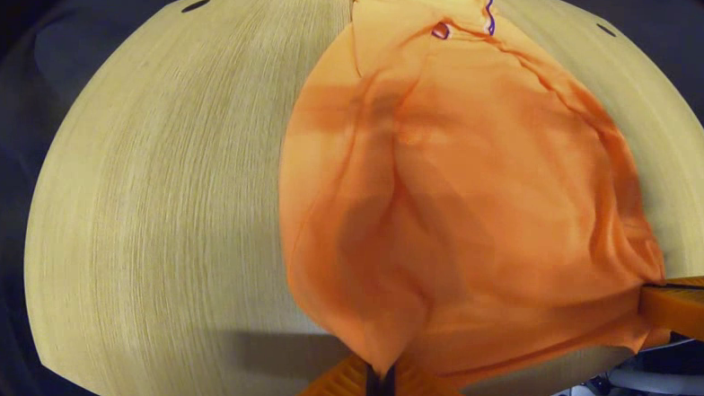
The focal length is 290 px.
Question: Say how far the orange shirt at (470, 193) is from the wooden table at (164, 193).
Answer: Best guess: 22.2 cm.

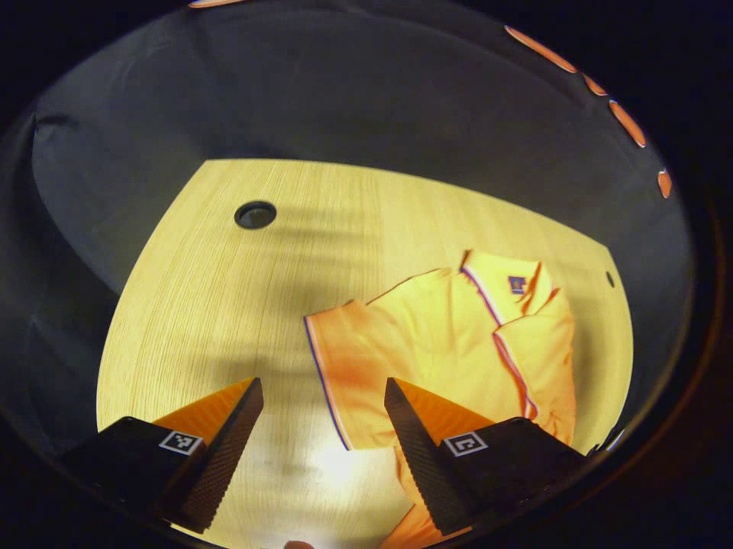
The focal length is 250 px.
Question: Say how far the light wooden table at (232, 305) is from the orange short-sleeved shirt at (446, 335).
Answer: Best guess: 26.0 cm.

